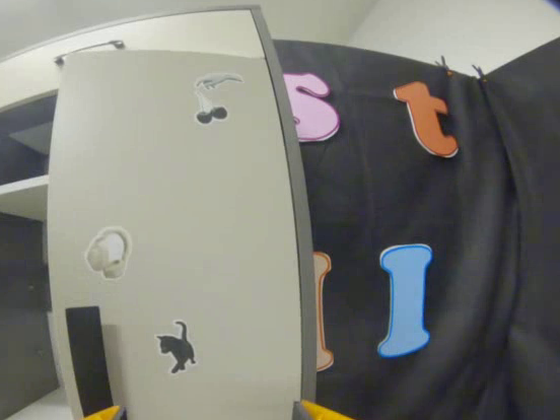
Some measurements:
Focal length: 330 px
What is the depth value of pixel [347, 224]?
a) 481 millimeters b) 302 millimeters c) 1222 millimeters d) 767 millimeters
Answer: d
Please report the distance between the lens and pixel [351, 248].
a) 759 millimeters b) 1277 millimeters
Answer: a
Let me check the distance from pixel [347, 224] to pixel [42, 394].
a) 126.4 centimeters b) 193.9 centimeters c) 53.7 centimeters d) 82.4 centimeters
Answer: d
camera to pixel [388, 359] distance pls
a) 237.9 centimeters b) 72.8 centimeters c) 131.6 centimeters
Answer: b
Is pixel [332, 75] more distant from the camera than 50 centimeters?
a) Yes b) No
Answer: a
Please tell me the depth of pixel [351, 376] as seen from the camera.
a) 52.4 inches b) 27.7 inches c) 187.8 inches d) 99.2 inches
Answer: b
